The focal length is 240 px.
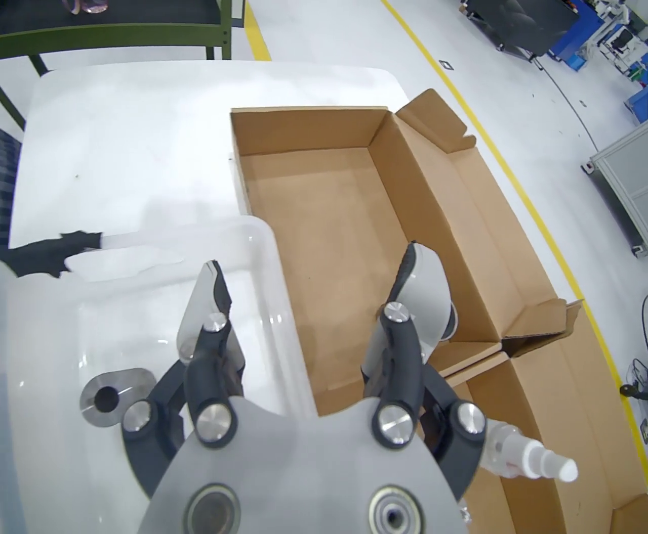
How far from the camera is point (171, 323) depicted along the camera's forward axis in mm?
241

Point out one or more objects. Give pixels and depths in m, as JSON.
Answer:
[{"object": "flat silvery plate", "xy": [109, 396], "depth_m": 0.173}]

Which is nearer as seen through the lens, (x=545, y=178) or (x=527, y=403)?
(x=527, y=403)

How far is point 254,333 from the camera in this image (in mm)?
255

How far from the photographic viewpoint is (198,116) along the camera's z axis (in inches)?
13.27

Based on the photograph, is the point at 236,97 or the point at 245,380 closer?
the point at 245,380

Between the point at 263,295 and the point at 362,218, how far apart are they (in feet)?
0.556

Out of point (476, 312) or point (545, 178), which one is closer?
point (476, 312)

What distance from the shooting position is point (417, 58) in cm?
183.4

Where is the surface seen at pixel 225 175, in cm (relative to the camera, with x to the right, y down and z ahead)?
(-11.7, -10.5, 31.3)

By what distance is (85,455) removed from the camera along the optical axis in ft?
0.621

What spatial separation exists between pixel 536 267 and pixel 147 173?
0.608 meters

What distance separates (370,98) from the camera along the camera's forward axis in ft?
1.434

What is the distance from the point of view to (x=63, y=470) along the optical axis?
18.1 cm

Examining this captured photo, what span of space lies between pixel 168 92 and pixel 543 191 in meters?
2.307

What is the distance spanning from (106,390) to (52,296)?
109 millimetres

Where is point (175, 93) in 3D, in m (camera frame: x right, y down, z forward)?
(-0.202, -0.237, 0.341)

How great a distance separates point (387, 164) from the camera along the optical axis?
13.77 inches
